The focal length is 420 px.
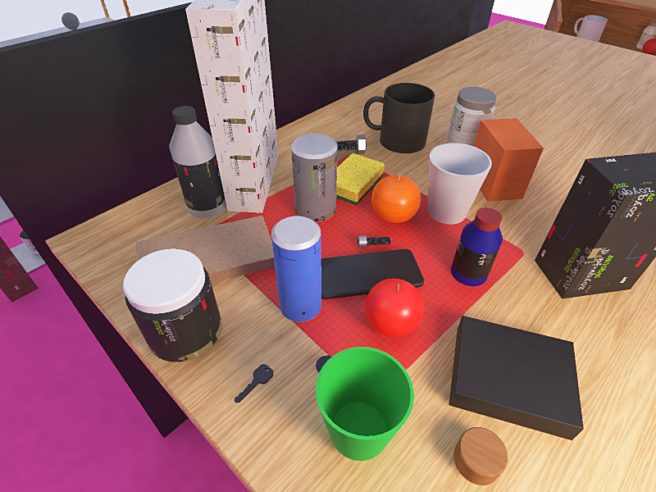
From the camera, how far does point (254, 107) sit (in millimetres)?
586

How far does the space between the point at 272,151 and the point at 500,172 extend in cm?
37.8

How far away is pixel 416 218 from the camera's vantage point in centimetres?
66.9

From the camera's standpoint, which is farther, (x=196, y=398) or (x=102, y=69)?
(x=102, y=69)

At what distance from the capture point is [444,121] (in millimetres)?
896

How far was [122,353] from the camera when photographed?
103.1 cm

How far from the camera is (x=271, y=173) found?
73.9 centimetres

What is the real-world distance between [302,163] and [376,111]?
0.410 metres

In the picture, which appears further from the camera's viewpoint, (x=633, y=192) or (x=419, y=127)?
(x=419, y=127)

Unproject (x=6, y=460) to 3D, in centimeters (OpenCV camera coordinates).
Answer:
(-98.6, 65.9, 129.8)

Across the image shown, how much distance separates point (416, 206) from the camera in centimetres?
62.6

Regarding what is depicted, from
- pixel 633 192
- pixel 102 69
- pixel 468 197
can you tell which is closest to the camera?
pixel 633 192

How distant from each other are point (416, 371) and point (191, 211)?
0.416 m

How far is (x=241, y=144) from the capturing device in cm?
59.1

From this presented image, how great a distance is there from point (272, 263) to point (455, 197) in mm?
280

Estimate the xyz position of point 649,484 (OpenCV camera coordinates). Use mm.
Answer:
(303, 224, 398)

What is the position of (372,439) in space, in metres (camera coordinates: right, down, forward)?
(0.036, 0.156, 0.343)

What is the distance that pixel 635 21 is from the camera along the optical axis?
181.5 centimetres

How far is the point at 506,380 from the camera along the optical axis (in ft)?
1.445

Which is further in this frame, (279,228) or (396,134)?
(396,134)

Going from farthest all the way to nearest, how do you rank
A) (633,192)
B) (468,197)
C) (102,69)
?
(102,69)
(468,197)
(633,192)

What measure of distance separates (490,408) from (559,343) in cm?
11.7

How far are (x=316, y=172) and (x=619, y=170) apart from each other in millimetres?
361
